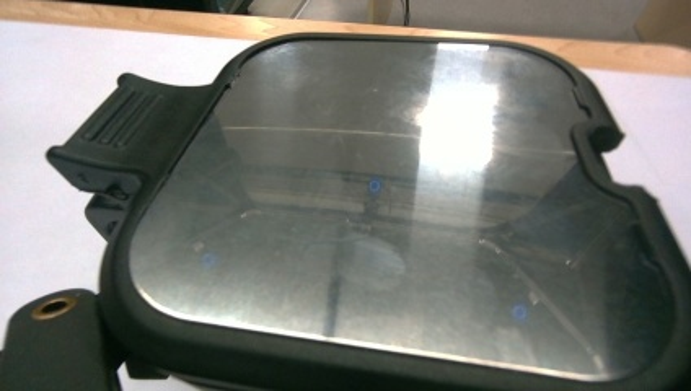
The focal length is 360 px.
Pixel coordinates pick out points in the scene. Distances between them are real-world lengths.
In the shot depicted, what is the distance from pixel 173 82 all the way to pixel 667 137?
28.2 centimetres

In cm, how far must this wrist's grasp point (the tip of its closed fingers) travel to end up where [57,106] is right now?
21.7

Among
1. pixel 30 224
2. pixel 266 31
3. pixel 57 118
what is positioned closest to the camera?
pixel 30 224

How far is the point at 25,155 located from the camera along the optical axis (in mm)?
187

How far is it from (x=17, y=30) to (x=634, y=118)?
43.7 centimetres

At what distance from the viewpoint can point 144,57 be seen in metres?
0.25

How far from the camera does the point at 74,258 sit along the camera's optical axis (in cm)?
14.6

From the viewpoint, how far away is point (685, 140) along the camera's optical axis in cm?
17.8

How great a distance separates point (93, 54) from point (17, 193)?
131 mm

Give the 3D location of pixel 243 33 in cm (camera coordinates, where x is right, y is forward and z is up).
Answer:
(-8.0, 28.0, 12.9)

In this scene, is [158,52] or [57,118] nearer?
[57,118]

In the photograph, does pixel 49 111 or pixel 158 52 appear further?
pixel 158 52

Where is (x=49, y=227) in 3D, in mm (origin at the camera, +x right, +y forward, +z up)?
(-131, 156, -14)

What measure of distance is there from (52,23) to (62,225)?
0.852ft

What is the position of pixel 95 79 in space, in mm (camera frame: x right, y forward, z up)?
(-164, 231, 77)

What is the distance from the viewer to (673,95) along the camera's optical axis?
0.20 m

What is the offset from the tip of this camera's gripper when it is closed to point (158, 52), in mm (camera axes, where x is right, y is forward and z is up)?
(-141, 138, 108)

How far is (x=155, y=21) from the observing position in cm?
29.9

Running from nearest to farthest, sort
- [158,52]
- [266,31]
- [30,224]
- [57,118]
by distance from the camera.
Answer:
[30,224] → [57,118] → [158,52] → [266,31]

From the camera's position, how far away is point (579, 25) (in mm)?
1500

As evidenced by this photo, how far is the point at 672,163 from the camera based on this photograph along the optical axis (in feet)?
0.55

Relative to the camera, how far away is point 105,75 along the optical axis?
234 mm

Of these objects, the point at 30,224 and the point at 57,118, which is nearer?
the point at 30,224

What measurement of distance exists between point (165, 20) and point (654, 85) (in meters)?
0.36
